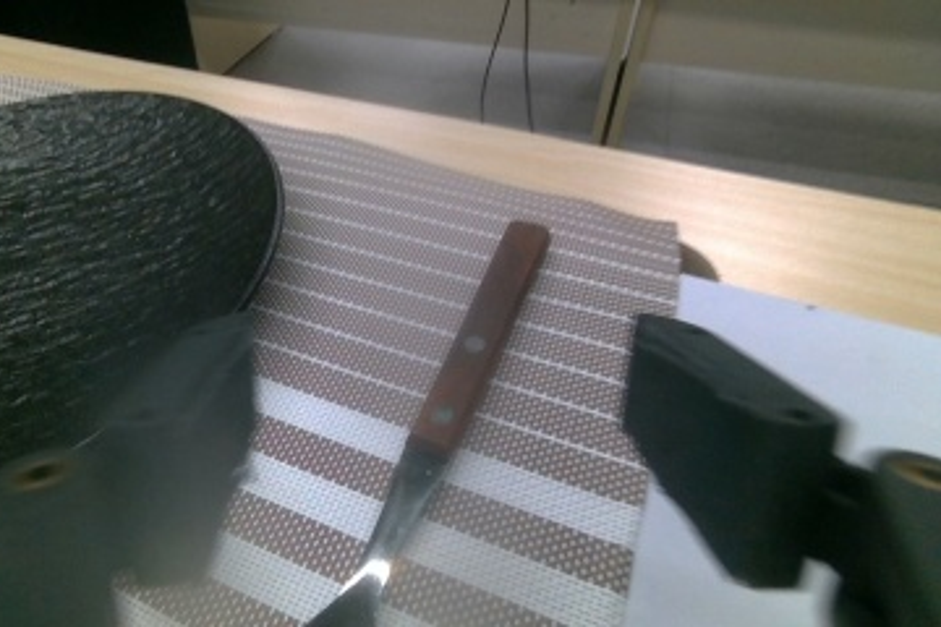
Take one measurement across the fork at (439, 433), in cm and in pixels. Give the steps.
Actual size ≈ 1.4 cm
Opposite edges: (415, 421), (459, 443)
Size in the image = √((459 − 415)² + (443 − 421)²) = 49 px
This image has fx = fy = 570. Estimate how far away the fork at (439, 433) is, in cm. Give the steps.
Depth = focal length × actual size ÷ size in the image = 570 × 1.4 ÷ 49 = 16.3 cm
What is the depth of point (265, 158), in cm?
21.3
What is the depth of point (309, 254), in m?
0.213
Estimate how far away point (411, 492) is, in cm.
14.9
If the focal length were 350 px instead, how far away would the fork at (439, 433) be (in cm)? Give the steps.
Depth = focal length × actual size ÷ size in the image = 350 × 1.4 ÷ 49 = 10.0 cm
